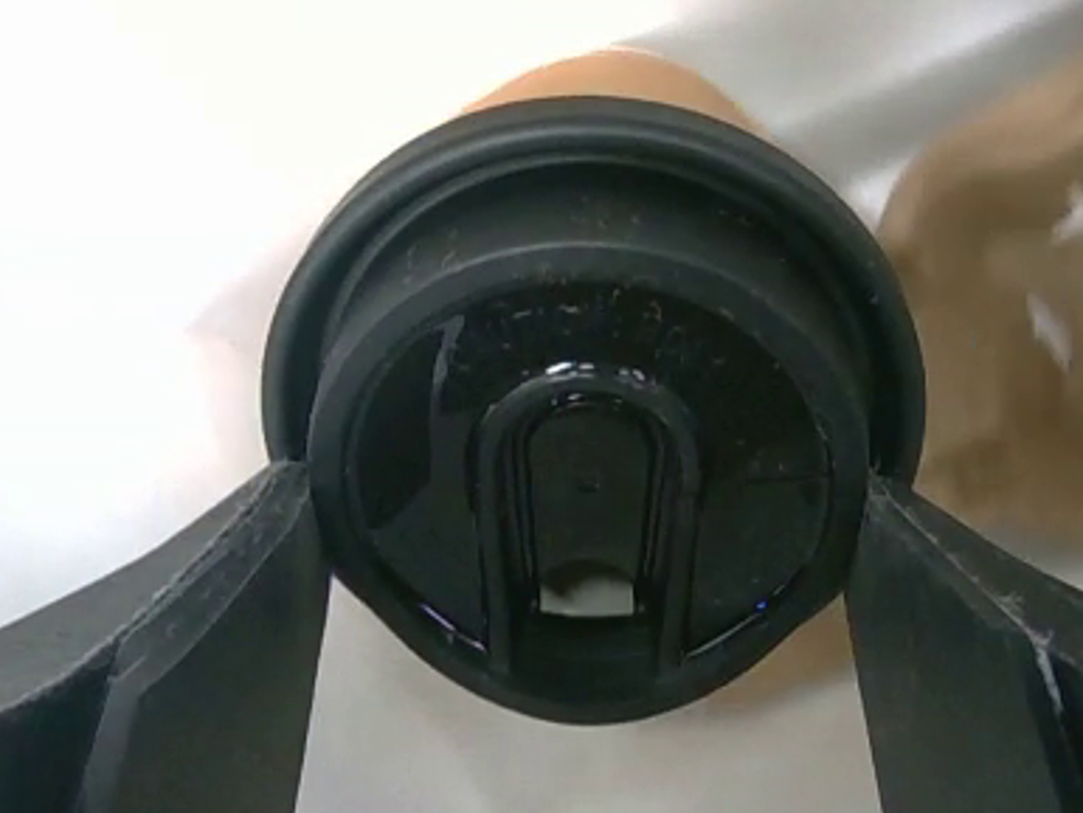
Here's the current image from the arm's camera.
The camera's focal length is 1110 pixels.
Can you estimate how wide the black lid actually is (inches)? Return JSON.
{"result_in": 3.2}
